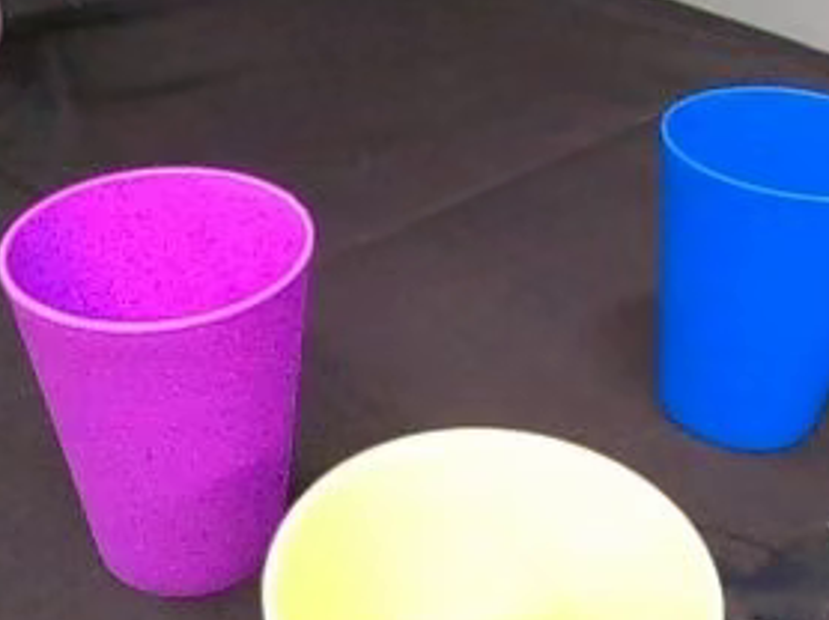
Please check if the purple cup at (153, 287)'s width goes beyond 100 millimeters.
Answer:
Nope.
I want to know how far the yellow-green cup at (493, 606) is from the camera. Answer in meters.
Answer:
~0.184 meters.
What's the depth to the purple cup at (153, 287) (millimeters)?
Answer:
~273 millimeters.
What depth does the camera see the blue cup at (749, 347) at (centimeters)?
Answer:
~28.8 centimeters.
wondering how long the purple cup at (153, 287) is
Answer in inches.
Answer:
~3.6 inches.
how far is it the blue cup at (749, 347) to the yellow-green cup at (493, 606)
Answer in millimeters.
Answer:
~130 millimeters.
